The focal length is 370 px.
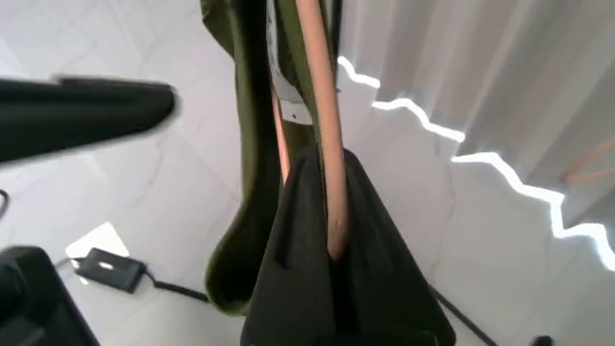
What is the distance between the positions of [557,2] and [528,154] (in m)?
0.496

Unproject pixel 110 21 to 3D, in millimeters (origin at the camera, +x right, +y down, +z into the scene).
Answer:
(-1141, -881, 2058)

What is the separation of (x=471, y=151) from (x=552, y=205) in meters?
0.319

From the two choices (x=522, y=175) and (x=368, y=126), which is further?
(x=368, y=126)

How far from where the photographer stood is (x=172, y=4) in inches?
83.73

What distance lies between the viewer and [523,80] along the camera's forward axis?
1.136 m

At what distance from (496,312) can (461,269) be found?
0.149 m

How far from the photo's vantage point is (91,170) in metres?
1.497

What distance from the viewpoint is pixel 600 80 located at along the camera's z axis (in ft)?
3.179

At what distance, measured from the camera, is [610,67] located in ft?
3.074

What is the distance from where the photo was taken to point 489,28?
111.9 centimetres

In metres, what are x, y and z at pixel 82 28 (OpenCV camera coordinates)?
(-1.298, -0.835, 2.033)

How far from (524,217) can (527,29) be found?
62.4 cm

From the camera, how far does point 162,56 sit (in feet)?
6.127

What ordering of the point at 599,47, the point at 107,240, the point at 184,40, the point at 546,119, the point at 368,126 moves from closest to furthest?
the point at 599,47 → the point at 546,119 → the point at 107,240 → the point at 368,126 → the point at 184,40

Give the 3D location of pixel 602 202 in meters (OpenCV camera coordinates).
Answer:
(0.874, 0.087, 1.123)

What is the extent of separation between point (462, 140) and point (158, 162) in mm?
1204

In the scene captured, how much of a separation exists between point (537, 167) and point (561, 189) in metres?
0.105

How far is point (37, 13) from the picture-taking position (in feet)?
7.021

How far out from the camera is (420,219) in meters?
1.305

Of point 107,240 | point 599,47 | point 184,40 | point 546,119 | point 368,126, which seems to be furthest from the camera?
point 184,40

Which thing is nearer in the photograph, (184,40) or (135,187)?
(135,187)

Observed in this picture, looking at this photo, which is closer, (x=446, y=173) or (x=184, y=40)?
(x=446, y=173)
